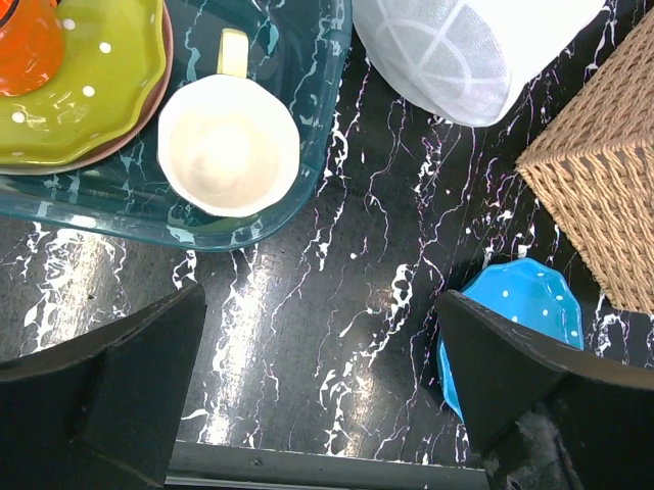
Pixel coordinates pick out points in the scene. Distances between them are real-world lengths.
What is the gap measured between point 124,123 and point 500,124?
1.222 ft

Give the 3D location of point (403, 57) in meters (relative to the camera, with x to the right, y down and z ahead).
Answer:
(0.060, -0.155, 0.320)

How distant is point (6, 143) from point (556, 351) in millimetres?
340

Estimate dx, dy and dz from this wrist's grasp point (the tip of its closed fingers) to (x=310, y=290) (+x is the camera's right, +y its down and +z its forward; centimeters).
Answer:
(-1.5, 2.0, 22.4)

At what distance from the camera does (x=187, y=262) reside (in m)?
0.34

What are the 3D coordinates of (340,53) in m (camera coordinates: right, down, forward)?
(0.009, -0.140, 0.284)

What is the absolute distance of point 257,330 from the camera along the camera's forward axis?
0.36m

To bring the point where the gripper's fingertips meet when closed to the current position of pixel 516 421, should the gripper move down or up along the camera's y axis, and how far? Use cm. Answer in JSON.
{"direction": "down", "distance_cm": 1.8}

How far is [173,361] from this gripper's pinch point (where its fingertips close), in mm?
56

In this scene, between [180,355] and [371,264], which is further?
[371,264]

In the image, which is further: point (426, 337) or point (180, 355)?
point (426, 337)

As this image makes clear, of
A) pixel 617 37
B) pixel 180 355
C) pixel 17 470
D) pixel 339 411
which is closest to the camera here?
pixel 17 470

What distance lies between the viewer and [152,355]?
106 mm

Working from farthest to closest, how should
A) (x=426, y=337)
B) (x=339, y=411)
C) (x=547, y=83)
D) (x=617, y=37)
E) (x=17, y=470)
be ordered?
(x=617, y=37) → (x=547, y=83) → (x=426, y=337) → (x=339, y=411) → (x=17, y=470)

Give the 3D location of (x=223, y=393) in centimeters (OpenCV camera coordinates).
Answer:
(-9.3, 12.8, 35.1)

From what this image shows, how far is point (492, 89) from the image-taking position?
0.30 metres

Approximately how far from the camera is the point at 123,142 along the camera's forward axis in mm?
298

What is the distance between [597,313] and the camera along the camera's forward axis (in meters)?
0.50

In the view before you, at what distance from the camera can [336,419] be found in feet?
1.27

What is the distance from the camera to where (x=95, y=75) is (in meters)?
0.29

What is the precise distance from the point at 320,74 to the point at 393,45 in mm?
72

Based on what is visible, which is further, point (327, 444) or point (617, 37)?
point (617, 37)

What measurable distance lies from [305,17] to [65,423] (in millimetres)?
335

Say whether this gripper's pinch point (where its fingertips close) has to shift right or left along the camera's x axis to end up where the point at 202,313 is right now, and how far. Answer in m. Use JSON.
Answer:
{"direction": "left", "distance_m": 0.047}

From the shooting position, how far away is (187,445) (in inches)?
13.59

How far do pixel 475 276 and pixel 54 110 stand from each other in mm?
396

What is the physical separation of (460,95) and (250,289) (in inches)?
9.47
